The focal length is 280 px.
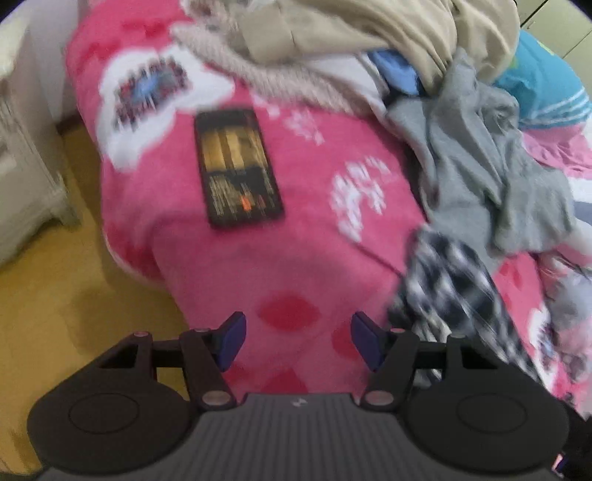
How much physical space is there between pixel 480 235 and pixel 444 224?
3.71 inches

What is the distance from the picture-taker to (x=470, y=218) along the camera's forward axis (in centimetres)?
38.8

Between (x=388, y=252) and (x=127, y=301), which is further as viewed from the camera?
(x=127, y=301)

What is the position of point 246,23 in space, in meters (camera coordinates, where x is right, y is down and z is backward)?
(-0.076, -0.336, -0.295)

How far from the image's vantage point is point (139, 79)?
0.885 ft

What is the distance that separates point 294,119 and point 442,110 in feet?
0.768

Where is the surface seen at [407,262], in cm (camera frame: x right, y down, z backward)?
(13.6, 1.2, -32.9)

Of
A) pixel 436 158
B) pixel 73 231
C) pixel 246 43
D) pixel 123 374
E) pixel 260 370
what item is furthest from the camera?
pixel 73 231

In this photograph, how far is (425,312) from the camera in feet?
0.969

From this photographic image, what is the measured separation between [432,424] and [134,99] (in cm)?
39.8

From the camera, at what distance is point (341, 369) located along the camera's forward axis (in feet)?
0.838

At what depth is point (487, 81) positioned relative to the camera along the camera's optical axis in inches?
15.56

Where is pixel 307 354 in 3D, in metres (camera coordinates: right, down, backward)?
(0.009, 0.095, -0.250)

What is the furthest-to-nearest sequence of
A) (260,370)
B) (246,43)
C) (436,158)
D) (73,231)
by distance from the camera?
(73,231)
(436,158)
(246,43)
(260,370)

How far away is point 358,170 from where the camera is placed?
34.7cm

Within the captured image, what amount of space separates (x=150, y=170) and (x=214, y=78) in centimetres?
16.6

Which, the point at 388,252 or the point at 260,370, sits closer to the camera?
the point at 260,370

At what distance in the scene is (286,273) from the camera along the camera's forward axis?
0.269m

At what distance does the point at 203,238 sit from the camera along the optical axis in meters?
0.253

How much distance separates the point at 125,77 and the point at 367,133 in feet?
1.225

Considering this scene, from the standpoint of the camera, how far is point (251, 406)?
0.059 meters

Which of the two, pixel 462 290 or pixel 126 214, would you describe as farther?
pixel 462 290

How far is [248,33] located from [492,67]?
1.571 feet
